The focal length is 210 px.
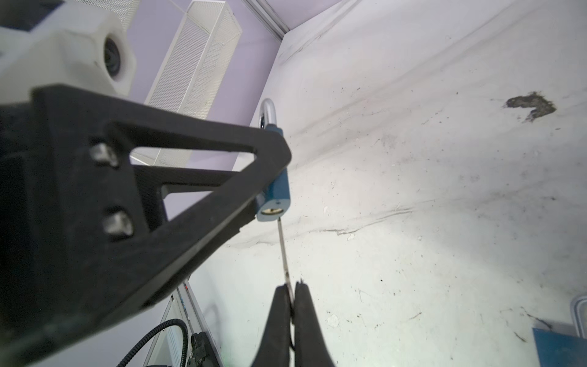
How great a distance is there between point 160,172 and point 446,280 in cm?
23.8

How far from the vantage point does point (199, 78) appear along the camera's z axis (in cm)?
38.5

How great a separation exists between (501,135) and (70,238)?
0.951 ft

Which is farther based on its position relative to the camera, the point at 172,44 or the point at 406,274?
the point at 172,44

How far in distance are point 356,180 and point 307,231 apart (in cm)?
10.2

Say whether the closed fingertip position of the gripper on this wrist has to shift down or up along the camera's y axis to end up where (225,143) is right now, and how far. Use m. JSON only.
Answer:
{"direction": "up", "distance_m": 0.063}

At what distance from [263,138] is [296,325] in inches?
2.61

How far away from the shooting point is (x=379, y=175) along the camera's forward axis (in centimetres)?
26.0

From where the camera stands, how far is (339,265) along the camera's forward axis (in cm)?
26.0

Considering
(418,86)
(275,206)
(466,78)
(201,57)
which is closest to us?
(275,206)

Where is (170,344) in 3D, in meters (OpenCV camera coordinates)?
(-0.285, 0.373, 0.491)

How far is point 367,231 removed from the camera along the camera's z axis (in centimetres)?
24.9

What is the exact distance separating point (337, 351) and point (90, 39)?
310mm

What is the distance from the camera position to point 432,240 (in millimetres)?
201

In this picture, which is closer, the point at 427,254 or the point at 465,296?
the point at 465,296

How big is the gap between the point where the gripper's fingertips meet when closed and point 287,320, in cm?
2.4

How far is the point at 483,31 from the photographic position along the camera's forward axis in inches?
9.05

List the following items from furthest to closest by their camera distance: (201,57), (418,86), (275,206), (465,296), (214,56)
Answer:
(214,56)
(201,57)
(418,86)
(465,296)
(275,206)

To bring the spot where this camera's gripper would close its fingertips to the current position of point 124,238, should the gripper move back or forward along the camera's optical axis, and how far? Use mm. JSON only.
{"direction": "back", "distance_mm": 40}

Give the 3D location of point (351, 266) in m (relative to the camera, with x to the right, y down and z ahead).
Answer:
(0.075, 0.100, 0.249)

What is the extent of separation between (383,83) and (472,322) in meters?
0.275

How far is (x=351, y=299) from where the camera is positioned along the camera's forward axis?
0.237 metres

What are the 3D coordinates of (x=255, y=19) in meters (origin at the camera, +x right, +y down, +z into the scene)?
(-0.099, -0.427, 0.594)

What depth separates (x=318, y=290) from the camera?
0.883ft

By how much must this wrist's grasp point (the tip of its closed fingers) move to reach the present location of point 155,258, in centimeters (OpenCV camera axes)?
(-3.5, -3.0, -4.0)

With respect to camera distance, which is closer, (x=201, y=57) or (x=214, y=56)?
(x=201, y=57)

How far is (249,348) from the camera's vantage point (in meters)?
0.320
